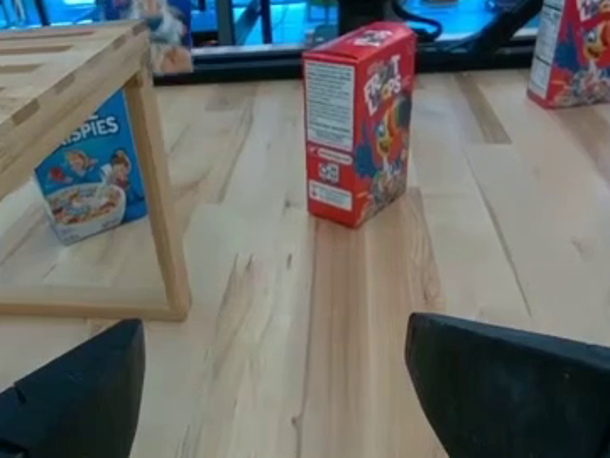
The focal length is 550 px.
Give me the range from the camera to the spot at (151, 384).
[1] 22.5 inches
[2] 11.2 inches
[2] 11.2 inches
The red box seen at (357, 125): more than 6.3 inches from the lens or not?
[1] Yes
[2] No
[1] Yes
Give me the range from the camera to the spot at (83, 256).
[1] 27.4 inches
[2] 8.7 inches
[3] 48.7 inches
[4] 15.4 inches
[4] 15.4 inches
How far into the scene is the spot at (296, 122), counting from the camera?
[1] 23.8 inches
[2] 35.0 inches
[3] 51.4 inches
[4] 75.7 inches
[1] 23.8 inches
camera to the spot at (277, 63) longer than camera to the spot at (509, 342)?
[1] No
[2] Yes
[2] Yes
